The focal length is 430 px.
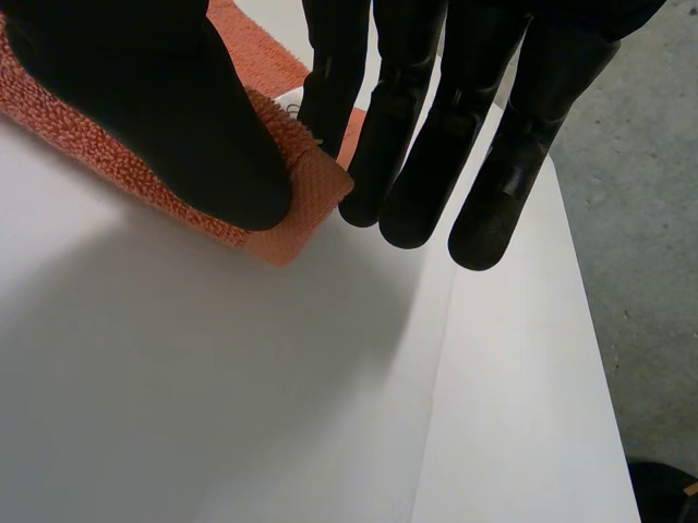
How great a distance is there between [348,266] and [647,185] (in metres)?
0.611

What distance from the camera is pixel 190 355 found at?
4.76 inches

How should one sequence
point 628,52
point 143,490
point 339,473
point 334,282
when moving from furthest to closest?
point 628,52
point 334,282
point 339,473
point 143,490

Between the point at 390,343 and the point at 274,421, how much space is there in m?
0.062

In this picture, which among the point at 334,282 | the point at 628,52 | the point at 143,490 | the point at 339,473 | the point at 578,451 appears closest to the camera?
the point at 143,490

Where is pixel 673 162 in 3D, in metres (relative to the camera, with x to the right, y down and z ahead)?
(0.448, -0.130, 0.581)

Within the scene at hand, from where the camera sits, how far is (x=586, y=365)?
26.8 centimetres

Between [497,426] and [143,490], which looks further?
[497,426]

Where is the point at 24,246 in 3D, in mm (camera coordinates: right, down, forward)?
(-82, -3, 108)

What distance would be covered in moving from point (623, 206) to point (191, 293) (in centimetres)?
68.4

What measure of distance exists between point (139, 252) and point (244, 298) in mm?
35

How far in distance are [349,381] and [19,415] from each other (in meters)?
0.092

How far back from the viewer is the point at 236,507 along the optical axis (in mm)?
106

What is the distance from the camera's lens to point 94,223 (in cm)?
12.2

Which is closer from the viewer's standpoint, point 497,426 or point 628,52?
point 497,426

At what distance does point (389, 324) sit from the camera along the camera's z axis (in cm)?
17.8

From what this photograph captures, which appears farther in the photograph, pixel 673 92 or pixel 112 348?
pixel 673 92

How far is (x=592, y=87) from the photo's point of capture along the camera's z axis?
1.841 ft

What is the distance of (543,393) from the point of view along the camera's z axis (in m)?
0.219

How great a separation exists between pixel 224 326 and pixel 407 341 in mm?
80

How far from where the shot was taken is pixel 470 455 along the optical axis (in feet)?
0.535

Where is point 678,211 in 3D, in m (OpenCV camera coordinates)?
(0.480, -0.066, 0.611)

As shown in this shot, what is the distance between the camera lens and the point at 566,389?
0.235m
